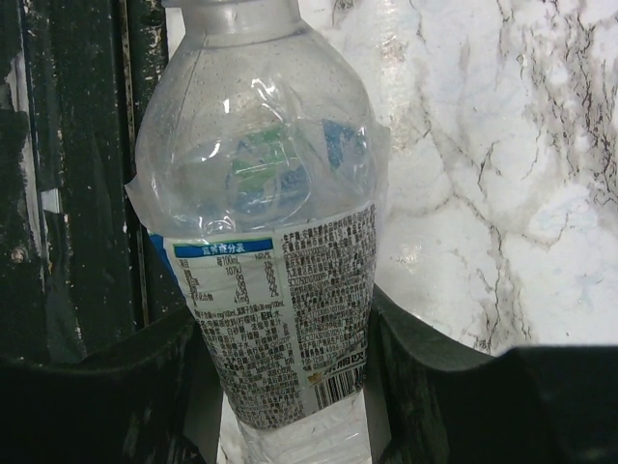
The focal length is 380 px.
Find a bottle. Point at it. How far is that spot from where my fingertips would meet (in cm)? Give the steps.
Where the fingertips would meet: at (296, 284), depth ≈ 14.9 cm
Bottle: at (256, 190), depth ≈ 7.8 cm
Forward = object depth − fingertip depth = 7.8 − 14.9 = -7.1 cm
Right of the fingertips ≈ -0.5 cm
Down from the fingertips ≈ -2.9 cm
Distance = √(forward² + right² + down²) = √((-7.1)² + (-0.5)² + (-2.9)²) = 7.7 cm
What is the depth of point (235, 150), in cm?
7.7
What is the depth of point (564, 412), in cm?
3.1
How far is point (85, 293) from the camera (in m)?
0.256
